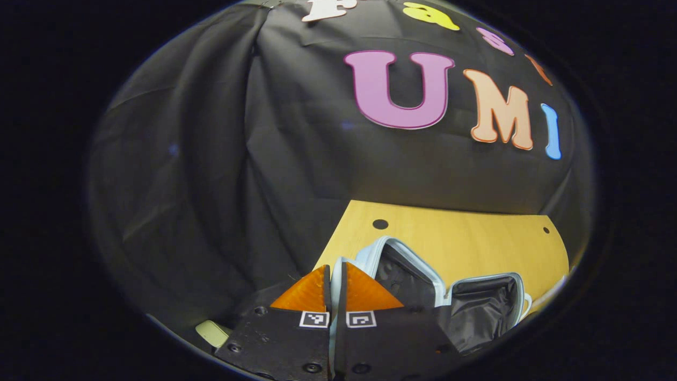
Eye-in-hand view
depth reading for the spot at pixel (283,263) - 735mm
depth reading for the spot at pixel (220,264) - 486mm
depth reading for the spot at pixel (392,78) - 395mm
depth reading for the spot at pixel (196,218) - 422mm
